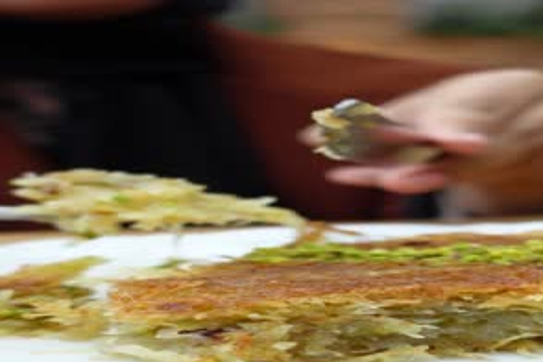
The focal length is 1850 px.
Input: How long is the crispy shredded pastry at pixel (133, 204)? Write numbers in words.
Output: five centimetres
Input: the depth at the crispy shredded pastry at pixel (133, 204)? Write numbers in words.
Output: thirty-two centimetres
